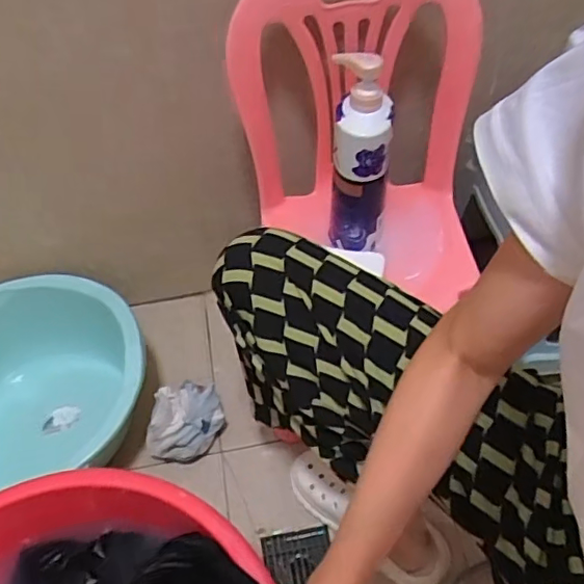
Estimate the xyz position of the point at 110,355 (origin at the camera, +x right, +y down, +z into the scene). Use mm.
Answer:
(-312, 110, 1017)

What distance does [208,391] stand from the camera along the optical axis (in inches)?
35.64

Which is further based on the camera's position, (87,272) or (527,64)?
(87,272)

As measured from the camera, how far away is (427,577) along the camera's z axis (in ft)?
2.56

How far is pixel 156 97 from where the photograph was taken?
81.4 cm

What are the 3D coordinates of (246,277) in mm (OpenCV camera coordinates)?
(-45, -14, 585)

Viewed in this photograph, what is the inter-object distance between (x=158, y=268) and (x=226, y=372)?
22.6 cm

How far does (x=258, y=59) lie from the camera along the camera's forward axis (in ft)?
2.42

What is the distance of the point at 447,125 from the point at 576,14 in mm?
263

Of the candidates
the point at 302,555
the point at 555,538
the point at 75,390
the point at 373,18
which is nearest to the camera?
the point at 555,538

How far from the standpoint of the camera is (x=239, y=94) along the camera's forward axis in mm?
764

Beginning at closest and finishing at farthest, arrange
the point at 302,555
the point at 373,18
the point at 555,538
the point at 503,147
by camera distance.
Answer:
the point at 503,147 < the point at 555,538 < the point at 373,18 < the point at 302,555

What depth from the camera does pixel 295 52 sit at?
0.78 m

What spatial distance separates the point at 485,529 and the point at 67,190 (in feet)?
2.44

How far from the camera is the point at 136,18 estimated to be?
0.71m

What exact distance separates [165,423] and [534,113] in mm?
697

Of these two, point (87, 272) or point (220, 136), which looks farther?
point (87, 272)

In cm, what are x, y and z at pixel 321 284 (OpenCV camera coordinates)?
(2.9, -0.8, 57.6)

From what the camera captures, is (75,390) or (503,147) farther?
(75,390)

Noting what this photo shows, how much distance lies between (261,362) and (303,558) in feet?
1.26

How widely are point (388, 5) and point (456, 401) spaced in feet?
1.63

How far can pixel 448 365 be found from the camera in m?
0.46

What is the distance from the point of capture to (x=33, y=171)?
0.87 m
